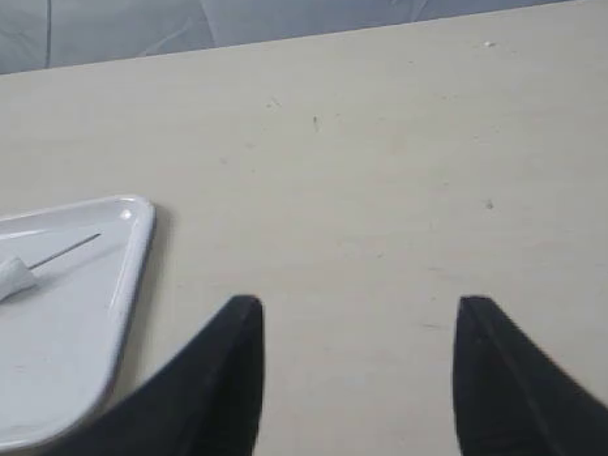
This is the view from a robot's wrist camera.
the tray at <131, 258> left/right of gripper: left
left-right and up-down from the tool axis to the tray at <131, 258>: 147 millimeters to the left, 128 millimeters down
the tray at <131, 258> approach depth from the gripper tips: 273 millimeters
